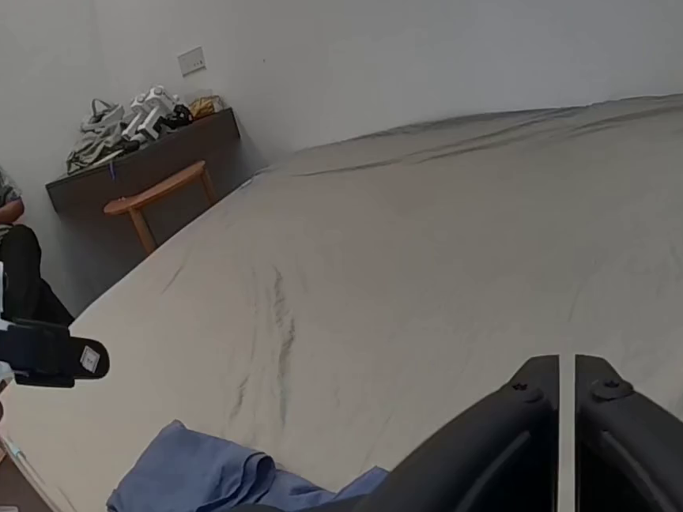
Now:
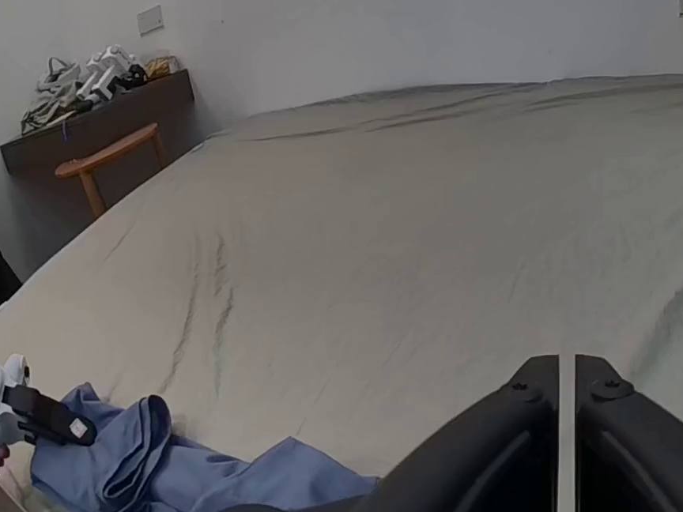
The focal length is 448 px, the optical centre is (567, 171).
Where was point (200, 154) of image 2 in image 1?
[249, 189]
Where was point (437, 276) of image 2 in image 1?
[496, 303]
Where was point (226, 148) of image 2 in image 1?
[275, 183]
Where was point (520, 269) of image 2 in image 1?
[576, 292]
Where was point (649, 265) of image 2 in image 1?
out of view
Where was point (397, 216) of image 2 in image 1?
[452, 245]
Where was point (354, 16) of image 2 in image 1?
[395, 50]
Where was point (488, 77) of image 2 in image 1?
[530, 104]
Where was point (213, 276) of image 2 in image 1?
[272, 310]
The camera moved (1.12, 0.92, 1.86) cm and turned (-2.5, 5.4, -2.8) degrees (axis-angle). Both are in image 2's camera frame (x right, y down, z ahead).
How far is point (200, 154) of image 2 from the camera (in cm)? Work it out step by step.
Match in image 1: (249, 189)
Lens distortion: too large to triangulate
Estimated depth ≈ 110.5 cm
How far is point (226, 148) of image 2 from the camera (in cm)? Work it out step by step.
Match in image 1: (275, 183)
Lens distortion: too large to triangulate
Estimated depth ≈ 112.2 cm
